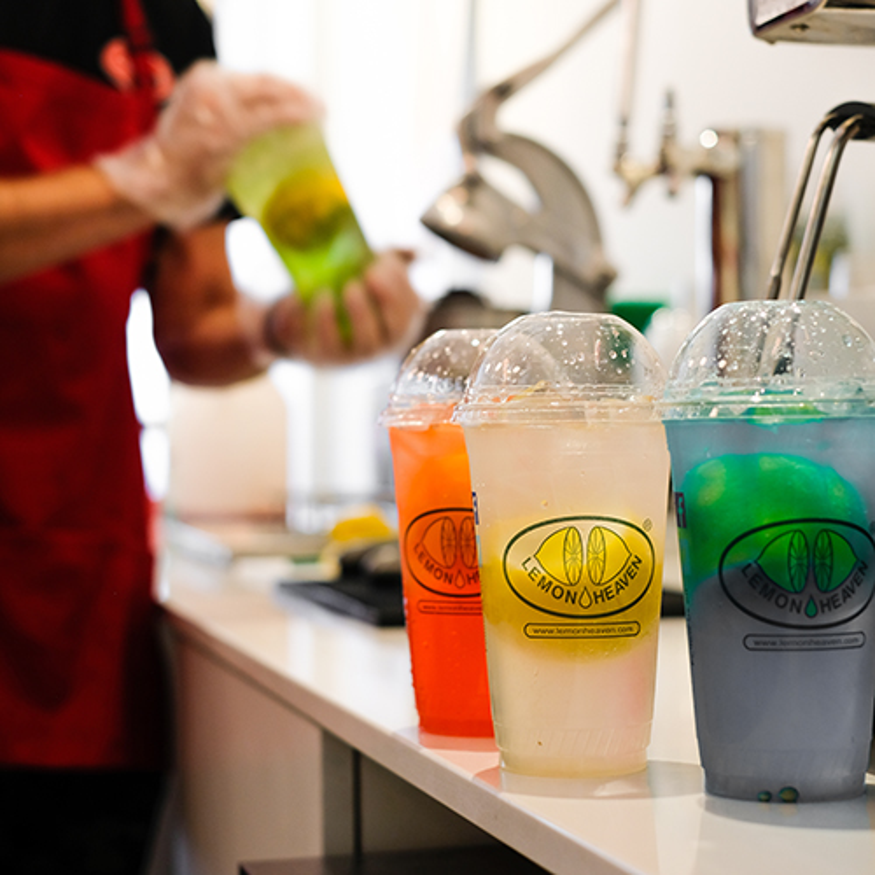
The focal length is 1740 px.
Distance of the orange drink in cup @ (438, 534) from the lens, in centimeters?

around 89.8 centimeters

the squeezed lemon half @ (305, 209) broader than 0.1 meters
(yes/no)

no

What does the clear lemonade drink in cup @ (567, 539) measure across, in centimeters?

around 8.6 centimeters

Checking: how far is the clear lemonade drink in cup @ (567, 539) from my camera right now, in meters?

around 0.814 meters

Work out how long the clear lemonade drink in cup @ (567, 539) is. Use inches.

around 8.6 inches

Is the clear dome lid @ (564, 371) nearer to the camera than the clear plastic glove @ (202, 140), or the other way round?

the clear dome lid

